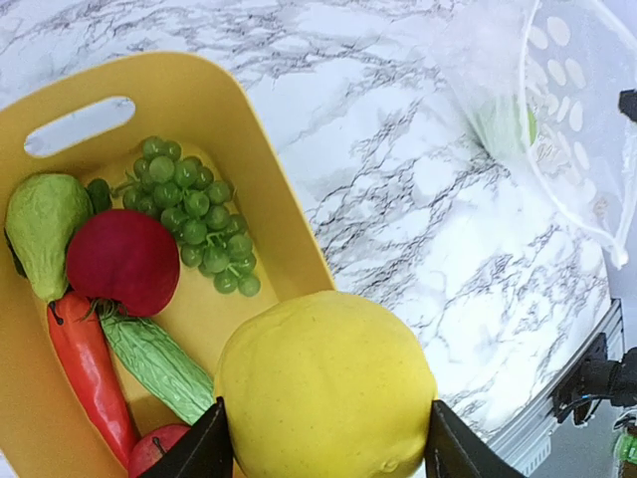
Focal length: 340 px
Input: What is the distance between the camera and point (245,283)? Tell me briefly.
Output: Point (245,283) is at a depth of 0.253 m.
Input: Determine whether point (65,111) is positioned at a distance of less than 0.08 m from the camera. Answer yes or no.
Output: no
Input: What distance is point (276,160) from the camera at? Tell me briefly.
Output: The depth of point (276,160) is 0.168 m.
Input: Need to know the nearer one: point (372,28) or point (200,65). Tell me briefly.
Output: Of point (372,28) and point (200,65), the camera is closer to point (200,65).
Input: Estimate how far from the lens point (37,246) is. Tell me briefly.
Output: From the lens, point (37,246) is about 0.162 m away.
Input: What's the straight distance from point (372,28) over to point (523,220)? Tell me briefly.
Output: Taking depth into account, point (372,28) and point (523,220) are 0.320 m apart.
Input: Guess how far point (523,220) is from the lens. Tell me briefly.
Output: The camera sees point (523,220) at a depth of 0.404 m.
Input: Next, the distance between point (245,283) and point (200,65). Tell me briefly.
Output: Point (200,65) lies at a distance from point (245,283) of about 0.159 m.
